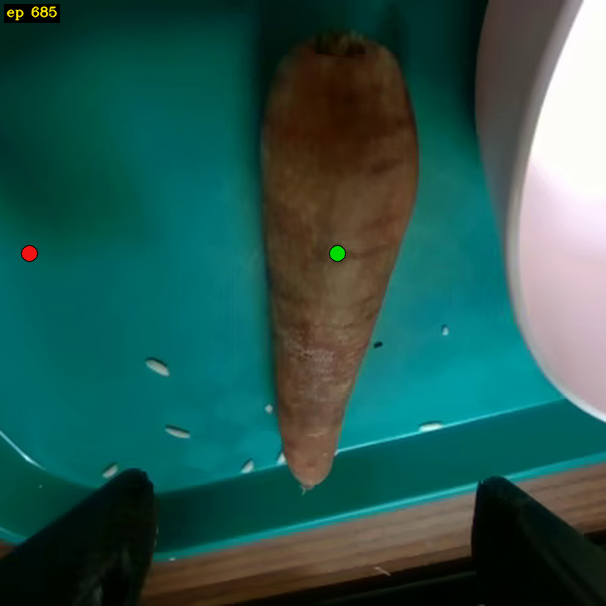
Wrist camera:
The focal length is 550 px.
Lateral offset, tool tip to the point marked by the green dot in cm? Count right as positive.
+0.4
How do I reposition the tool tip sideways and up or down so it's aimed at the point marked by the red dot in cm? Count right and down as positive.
(-6.0, -3.1)
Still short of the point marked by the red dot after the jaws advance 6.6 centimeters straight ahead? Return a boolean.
False
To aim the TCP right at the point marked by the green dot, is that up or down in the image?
up
